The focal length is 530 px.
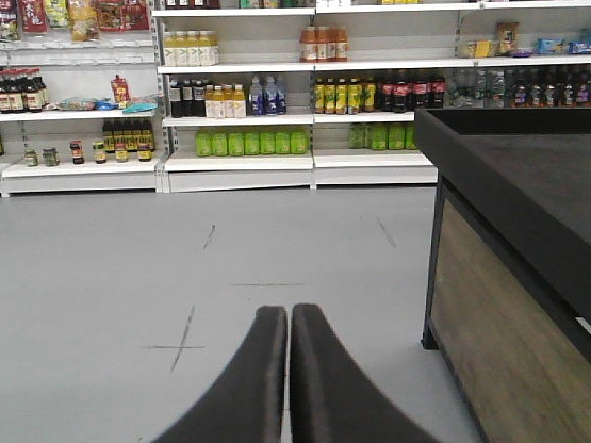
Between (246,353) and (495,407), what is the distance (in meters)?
1.173

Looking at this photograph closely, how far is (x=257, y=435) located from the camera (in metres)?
0.069

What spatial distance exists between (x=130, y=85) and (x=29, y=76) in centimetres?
55.8

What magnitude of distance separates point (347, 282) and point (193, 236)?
820 millimetres

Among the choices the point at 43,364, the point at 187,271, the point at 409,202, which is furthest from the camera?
the point at 409,202

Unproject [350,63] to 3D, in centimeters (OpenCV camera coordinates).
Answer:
(30.9, -88.9, 295.5)

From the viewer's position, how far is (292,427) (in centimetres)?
10.9

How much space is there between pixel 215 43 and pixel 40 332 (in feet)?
6.153

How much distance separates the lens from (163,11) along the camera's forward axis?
2.816m

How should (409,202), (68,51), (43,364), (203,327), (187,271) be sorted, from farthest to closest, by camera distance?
(68,51) → (409,202) → (187,271) → (203,327) → (43,364)

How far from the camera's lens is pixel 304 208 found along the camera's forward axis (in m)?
2.807

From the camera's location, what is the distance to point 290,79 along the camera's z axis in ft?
10.626

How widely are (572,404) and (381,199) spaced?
212.8 cm

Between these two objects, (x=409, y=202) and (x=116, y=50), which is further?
(x=116, y=50)

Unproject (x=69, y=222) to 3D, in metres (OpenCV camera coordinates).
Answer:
(-1.147, 0.003, 2.668)

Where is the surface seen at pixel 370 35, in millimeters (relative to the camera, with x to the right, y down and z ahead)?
(440, -1104, 3127)

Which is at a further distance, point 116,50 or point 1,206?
point 116,50

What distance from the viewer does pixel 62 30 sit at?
307.1 cm

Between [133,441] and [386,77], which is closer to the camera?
[133,441]

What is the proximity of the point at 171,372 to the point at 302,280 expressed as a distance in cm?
67.7

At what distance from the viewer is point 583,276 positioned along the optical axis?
67.3cm

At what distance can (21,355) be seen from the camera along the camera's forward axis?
5.412 feet

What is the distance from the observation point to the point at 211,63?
2.934 m
